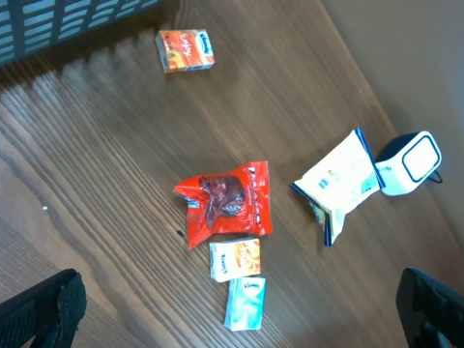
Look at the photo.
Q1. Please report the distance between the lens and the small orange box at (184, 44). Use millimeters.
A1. 436 millimeters

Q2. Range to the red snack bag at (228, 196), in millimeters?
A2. 426 millimeters

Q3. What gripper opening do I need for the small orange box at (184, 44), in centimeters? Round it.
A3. 8 centimeters

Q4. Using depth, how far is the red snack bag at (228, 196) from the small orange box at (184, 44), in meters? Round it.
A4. 0.22 meters

